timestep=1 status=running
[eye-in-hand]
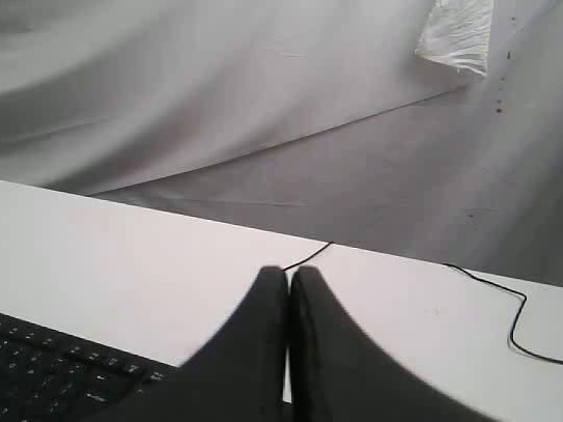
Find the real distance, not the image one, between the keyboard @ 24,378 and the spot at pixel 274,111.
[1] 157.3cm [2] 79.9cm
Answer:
[2]
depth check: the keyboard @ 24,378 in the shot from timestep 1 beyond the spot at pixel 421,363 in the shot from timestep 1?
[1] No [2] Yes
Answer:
[1]
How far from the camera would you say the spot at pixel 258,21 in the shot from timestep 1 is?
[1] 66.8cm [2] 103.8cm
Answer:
[2]
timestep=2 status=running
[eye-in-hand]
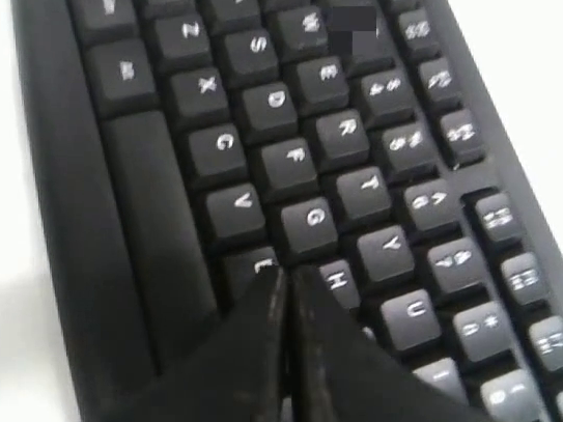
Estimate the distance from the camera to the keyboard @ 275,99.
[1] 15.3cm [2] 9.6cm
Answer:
[1]
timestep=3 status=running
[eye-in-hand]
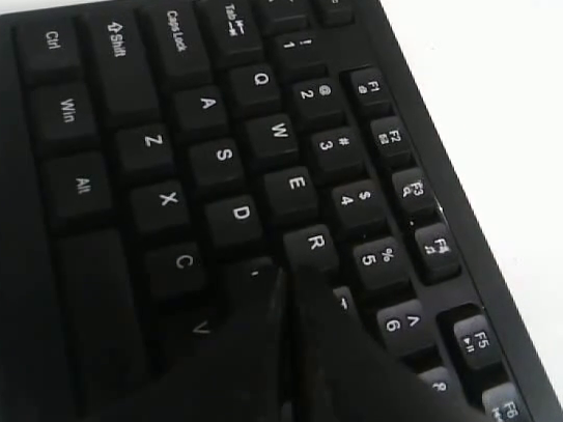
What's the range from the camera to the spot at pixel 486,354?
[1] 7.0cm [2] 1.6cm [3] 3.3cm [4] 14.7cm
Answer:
[4]
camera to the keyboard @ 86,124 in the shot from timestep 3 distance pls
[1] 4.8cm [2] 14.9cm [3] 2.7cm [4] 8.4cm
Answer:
[2]
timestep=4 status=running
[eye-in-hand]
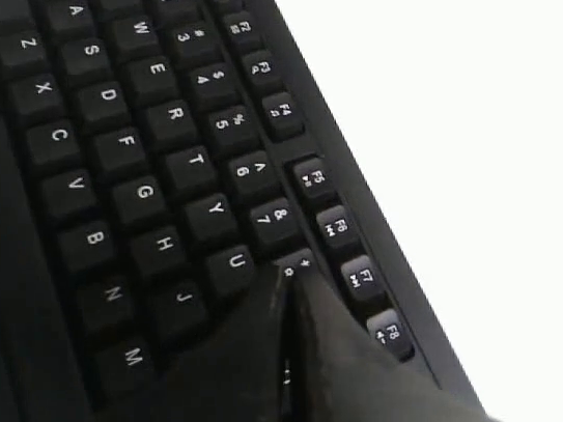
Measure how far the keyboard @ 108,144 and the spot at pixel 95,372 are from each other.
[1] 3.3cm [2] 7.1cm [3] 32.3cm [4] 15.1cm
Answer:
[2]
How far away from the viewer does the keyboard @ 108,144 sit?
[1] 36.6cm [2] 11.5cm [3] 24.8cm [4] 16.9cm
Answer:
[4]
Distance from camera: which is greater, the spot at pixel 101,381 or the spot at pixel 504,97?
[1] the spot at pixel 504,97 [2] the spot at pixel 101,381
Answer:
[1]
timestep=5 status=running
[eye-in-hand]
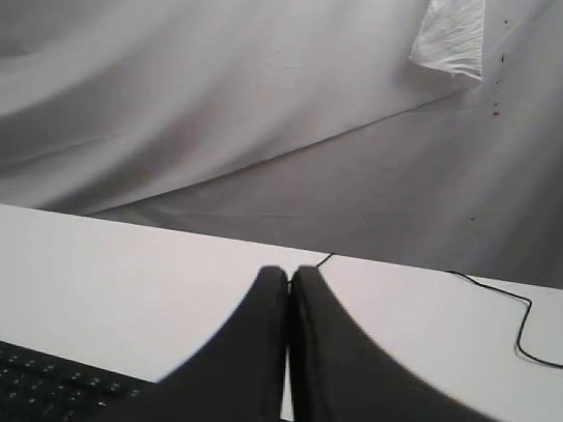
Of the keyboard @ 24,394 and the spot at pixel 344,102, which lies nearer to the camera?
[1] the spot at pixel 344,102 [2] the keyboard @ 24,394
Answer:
[2]
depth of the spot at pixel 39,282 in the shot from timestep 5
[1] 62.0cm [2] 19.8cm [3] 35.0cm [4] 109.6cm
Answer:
[1]
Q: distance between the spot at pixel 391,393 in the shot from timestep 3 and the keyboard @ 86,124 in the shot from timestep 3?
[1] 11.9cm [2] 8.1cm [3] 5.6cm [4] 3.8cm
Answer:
[1]
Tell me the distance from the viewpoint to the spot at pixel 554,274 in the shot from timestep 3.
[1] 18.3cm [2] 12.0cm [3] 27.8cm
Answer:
[1]
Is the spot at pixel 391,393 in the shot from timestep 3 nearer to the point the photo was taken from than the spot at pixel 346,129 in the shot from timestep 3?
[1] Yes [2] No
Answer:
[1]
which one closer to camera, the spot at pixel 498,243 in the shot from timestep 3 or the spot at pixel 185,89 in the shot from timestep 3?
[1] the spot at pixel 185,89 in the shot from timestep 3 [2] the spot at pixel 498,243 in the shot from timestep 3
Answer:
[1]
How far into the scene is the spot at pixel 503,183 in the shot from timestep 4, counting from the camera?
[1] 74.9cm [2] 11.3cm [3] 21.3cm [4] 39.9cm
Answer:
[3]
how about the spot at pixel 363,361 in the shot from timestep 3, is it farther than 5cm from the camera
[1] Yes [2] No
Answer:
[1]
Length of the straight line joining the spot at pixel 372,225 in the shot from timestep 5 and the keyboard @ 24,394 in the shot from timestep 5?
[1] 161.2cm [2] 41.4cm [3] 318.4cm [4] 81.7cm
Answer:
[4]
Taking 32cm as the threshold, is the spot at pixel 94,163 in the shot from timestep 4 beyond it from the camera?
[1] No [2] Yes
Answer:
[1]
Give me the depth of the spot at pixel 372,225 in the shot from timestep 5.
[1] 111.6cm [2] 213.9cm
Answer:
[1]
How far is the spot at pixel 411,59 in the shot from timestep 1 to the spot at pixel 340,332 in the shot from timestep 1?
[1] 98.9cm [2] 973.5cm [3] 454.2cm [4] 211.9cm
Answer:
[1]
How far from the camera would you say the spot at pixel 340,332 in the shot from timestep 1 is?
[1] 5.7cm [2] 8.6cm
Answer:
[2]
